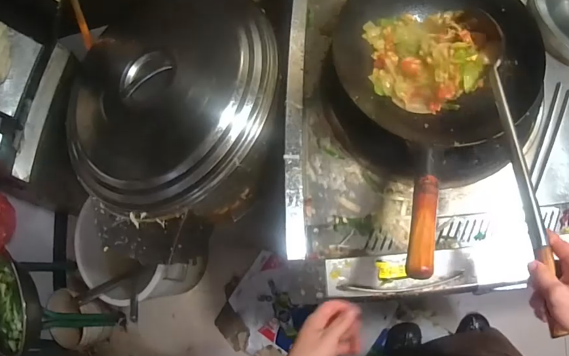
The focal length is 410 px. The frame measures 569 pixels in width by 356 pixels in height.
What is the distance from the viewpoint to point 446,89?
0.605 m

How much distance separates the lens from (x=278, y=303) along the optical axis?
1419 millimetres

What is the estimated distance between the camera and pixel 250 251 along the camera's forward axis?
1483mm

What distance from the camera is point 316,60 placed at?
0.779m

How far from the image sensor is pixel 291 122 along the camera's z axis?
72.5 cm

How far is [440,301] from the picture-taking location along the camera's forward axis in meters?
1.285

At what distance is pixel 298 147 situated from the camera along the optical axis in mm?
718

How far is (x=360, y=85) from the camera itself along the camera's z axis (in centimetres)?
65.7

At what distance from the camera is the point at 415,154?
55.7 cm

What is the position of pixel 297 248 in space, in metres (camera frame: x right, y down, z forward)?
(0.018, 0.118, 0.678)
